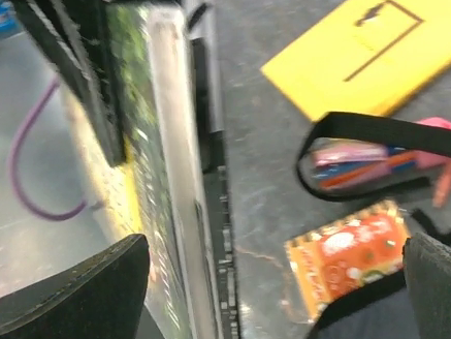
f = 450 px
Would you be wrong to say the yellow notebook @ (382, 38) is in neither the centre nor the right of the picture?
yes
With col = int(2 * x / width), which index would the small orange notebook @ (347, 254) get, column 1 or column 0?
column 1
